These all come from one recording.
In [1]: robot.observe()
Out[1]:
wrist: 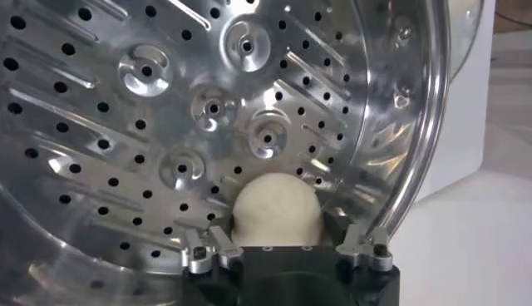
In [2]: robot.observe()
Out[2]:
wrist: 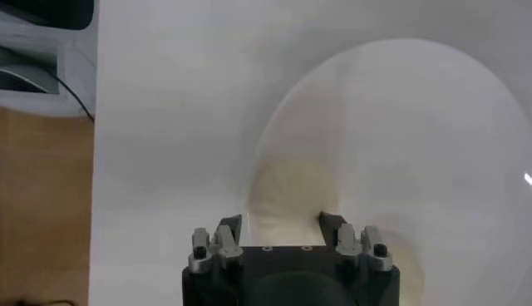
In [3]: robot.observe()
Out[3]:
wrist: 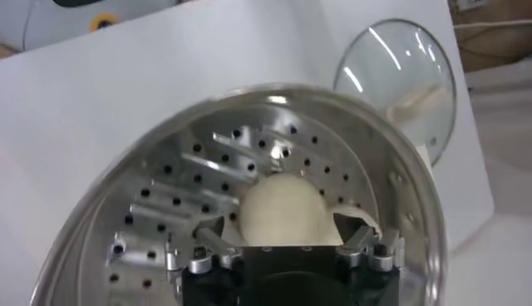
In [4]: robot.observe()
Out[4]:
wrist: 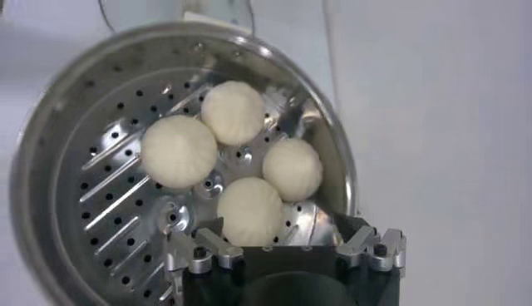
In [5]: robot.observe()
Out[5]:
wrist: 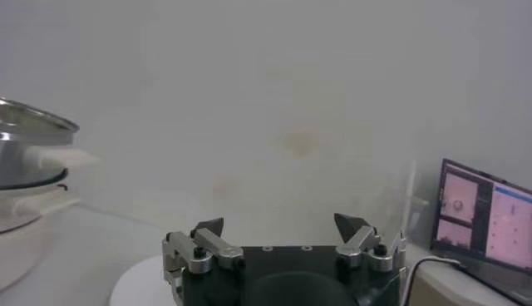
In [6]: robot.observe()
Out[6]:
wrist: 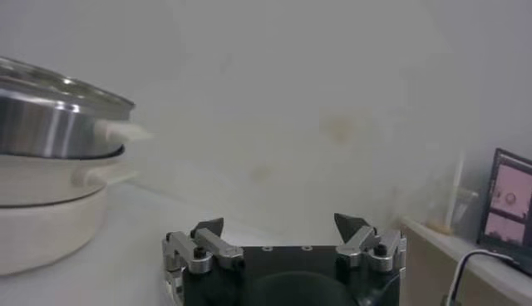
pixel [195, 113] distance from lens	689 mm
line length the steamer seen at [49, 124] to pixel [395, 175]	741 mm
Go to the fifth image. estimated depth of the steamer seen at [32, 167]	323 mm
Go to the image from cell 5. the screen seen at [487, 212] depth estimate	757 mm
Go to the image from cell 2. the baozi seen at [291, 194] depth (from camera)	267 mm
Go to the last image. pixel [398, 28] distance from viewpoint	694 mm
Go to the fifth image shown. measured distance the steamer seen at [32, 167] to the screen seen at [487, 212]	1004 mm
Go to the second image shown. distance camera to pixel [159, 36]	246 mm
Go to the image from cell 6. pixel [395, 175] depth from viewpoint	744 mm
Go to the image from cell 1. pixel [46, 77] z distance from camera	161 mm
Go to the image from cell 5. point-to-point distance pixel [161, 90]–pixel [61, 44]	247 mm
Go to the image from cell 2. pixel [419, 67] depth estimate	257 mm
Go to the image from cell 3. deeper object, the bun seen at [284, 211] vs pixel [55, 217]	pixel [55, 217]
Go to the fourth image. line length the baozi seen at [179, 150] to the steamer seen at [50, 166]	110 mm
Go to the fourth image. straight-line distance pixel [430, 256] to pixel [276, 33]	508 mm
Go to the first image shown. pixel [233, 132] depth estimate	216 mm
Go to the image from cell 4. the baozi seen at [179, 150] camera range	258 mm
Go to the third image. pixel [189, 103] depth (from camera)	356 mm
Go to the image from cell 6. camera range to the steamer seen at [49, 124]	285 mm
